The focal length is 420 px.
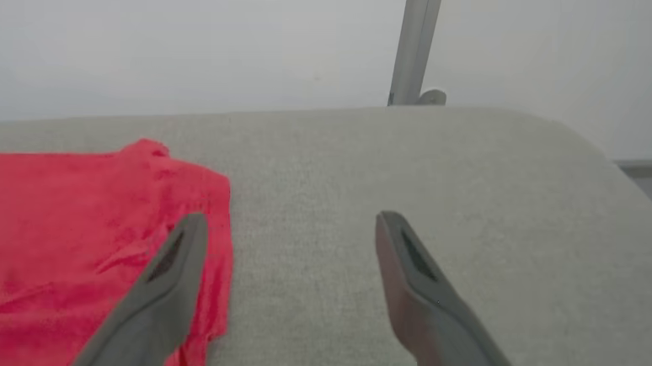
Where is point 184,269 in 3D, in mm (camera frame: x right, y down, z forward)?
(-29, 18, 85)

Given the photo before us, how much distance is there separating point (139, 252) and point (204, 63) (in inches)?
14.49

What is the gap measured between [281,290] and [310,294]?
0.054 ft

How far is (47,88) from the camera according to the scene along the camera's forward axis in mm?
518

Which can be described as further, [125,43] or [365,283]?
[125,43]

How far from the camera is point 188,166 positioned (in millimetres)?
277

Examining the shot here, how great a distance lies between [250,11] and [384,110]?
219 millimetres

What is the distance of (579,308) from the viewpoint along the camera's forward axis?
0.262 meters

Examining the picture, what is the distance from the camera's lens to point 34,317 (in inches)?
7.83

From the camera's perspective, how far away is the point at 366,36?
543 mm

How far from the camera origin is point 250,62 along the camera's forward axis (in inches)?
21.33

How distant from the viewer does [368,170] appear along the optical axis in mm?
337

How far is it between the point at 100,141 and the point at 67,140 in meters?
0.030

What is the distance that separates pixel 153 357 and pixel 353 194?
0.805ft

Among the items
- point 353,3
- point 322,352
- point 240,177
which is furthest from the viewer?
point 353,3

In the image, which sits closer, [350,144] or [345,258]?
[345,258]

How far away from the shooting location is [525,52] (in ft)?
2.228

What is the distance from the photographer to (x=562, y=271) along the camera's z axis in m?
0.283

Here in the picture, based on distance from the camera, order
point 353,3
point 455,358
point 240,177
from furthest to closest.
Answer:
1. point 353,3
2. point 240,177
3. point 455,358

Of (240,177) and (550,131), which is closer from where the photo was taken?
(240,177)

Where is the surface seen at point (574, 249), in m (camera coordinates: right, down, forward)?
(0.166, 0.044, 0.299)

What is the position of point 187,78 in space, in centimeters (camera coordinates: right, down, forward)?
(-18.8, -14.2, 54.2)

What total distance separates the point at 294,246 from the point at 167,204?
85mm
